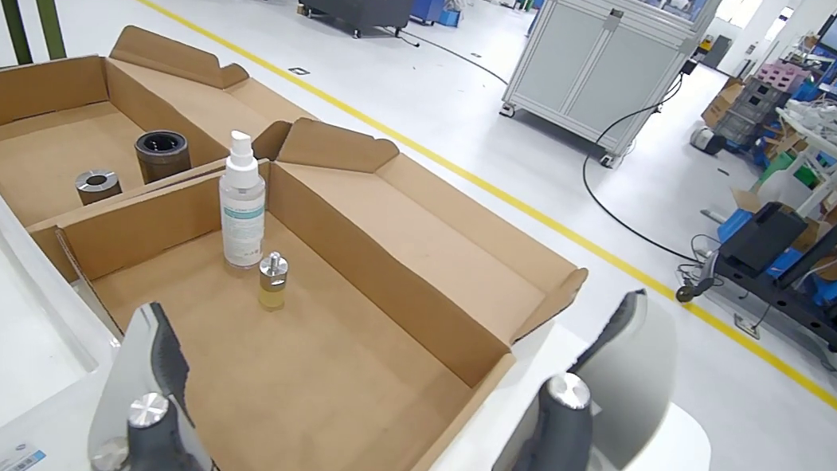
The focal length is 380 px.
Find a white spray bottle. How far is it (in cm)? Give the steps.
Pixel: (243, 200)
Opposite edges: (219, 200), (265, 200)
Span in the image = 265 - 219 = 46 px
Actual span ~ 3.9 cm
Distance = focal length * actual span / span in the image = 380 * 3.9 / 46 = 32.2 cm
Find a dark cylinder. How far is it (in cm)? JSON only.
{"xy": [158, 156], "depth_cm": 38.0}
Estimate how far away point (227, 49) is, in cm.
253.4
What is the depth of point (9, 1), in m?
0.799
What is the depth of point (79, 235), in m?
0.312
